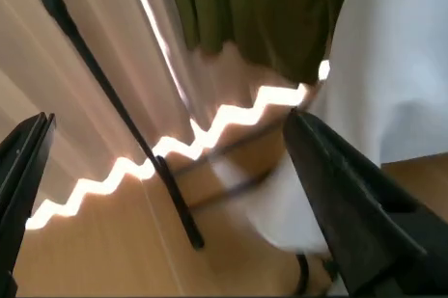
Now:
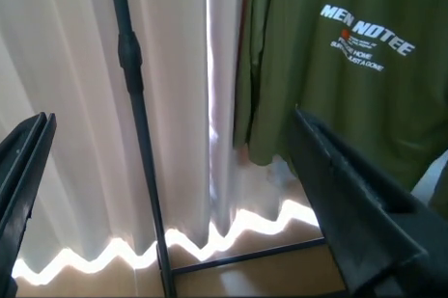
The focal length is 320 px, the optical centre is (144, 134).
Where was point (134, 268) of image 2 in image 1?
[141, 179]
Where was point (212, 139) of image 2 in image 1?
[165, 49]
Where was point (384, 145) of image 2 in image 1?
[293, 13]
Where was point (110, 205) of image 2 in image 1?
[103, 134]
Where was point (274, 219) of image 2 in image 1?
[251, 106]
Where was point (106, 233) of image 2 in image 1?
[109, 156]
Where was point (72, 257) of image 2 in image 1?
[89, 185]
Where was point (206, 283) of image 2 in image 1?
[202, 177]
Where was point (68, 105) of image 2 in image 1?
[30, 58]
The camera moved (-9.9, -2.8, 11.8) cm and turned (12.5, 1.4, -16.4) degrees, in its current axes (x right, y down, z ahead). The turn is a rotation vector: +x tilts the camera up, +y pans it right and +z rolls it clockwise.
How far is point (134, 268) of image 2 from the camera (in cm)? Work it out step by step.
Match in image 1: (141, 179)
Lens distortion: small
Without the rotation = (141, 179) rotated by (-12.5, -1.4, 16.4) degrees = (109, 249)
Disparity in x = 109 - 134 = -25 px
Pixels from centre = 109 - 144 = -35 px
Depth = (focal length × move right - pixels from centre × move ahead) / disparity = (320 × (-9.9) - (-35) × 11.8) / (-25) = (-3168 - (-413)) / (-25) = -2755 / (-25) = 110.2 cm
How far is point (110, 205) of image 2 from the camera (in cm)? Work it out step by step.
Match in image 1: (103, 134)
Lens distortion: small
Without the rotation = (103, 134) rotated by (-12.5, -1.4, 16.4) degrees = (86, 191)
Disparity in x = 86 - 110 = -24 px
Pixels from centre = 86 - 144 = -58 px
Depth = (focal length × move right - pixels from centre × move ahead) / disparity = (320 × (-9.9) - (-58) × 11.8) / (-24) = (-3168 - (-684.4)) / (-24) = -2483.6 / (-24) = 103.5 cm
